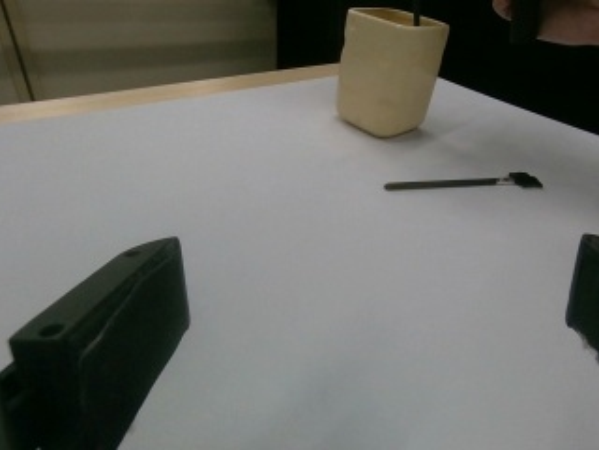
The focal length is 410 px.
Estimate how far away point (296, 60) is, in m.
1.403
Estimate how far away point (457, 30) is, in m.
0.941
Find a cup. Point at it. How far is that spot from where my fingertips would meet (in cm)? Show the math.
Where the fingertips would meet: at (374, 248), depth ~ 11.2 cm
Cup: at (390, 60), depth ~ 37.4 cm
Forward = object depth - fingertip depth = 37.4 - 11.2 = 26.2 cm
Right of the fingertips ~ 4.0 cm
Down from the fingertips ~ -15.8 cm
Straight-line distance = sqrt(forward**2 + right**2 + down**2) = sqrt(26.2**2 + 4.0**2 + (-15.8)**2) = 30.9 cm
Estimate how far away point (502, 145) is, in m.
0.459
